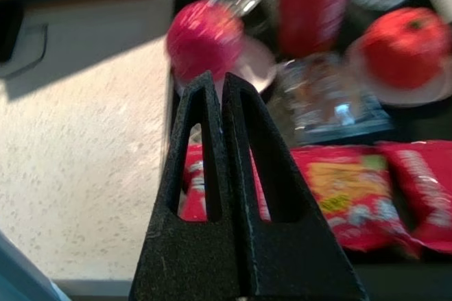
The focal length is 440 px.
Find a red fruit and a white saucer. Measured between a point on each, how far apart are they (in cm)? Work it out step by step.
Red fruit: pixel (407, 39), depth: about 41.6 cm
White saucer: pixel (444, 85), depth: about 43.5 cm
Offset across the image: about 6.3 cm
Depth offset = 43.5 - 41.6 = 1.9 cm
Total distance = sqrt(offset across the image^2 + depth offset^2) = sqrt(6.3^2 + 1.9^2) = 6.6 cm
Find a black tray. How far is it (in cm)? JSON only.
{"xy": [444, 277], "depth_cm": 32.6}
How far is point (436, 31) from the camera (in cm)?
41.6
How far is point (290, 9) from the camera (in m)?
0.439
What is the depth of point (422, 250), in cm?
33.7
